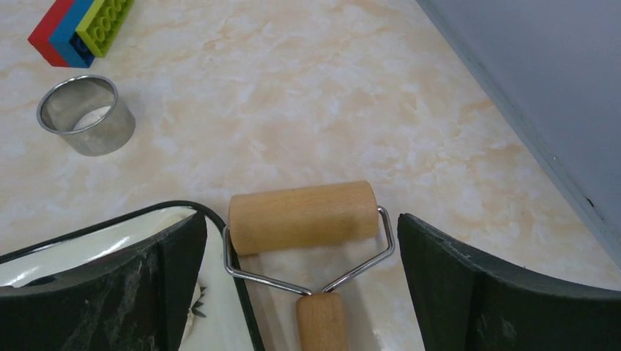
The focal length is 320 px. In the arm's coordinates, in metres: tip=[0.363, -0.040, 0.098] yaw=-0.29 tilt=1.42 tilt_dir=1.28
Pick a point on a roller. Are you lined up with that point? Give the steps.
Roller: at (313, 216)
Spot straight below the gripper: (306, 269)
Error right in the picture ≈ 0.005 m
Error up in the picture ≈ 0.025 m
Picture right, in the arm's axes = (cos(yaw), sin(yaw)) = (cos(-0.29), sin(-0.29)) = (0.958, -0.286)
Picture up, in the arm's axes = (-sin(yaw), cos(yaw)) = (0.286, 0.958)
Move = error right × picture right + error up × picture up = 0.005 × (0.958, -0.286) + 0.025 × (0.286, 0.958) = (0.012, 0.023) m
Target = tip + move = (0.363, -0.040) + (0.012, 0.023) = (0.375, -0.017) m
Length of the move = √(0.012² + 0.023²) = 0.026 m
Lined up (within 0.02 m)? 0.026 ≥ 0.02, so no
